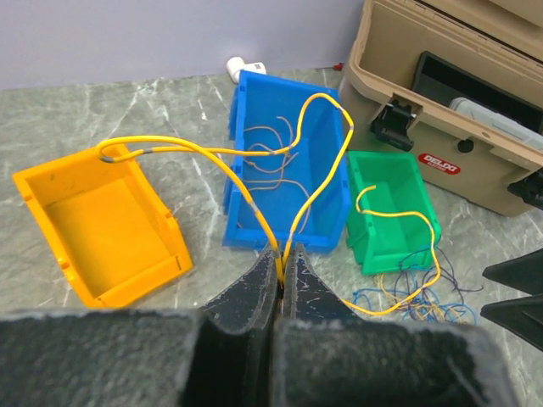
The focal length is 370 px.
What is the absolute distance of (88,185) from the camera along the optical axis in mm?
496

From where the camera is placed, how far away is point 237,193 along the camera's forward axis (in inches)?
17.28

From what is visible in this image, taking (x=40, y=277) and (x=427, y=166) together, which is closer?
(x=40, y=277)

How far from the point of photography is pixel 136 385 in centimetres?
3.1

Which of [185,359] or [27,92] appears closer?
[185,359]

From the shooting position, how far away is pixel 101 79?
597 millimetres

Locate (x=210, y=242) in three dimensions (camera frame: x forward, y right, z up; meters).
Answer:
(0.517, -0.082, -0.055)

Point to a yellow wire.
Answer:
[319,181]

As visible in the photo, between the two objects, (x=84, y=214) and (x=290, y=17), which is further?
(x=290, y=17)

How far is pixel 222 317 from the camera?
75 mm

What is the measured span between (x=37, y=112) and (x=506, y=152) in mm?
681

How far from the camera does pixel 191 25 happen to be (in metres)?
0.576

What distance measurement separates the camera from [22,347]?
34mm

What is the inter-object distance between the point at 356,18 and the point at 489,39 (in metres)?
0.245

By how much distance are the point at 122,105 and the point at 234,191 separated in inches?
10.93

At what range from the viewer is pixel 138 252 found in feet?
1.590

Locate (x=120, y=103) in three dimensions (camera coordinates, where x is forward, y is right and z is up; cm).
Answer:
(59.0, -23.2, 15.6)

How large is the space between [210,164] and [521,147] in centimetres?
47.0
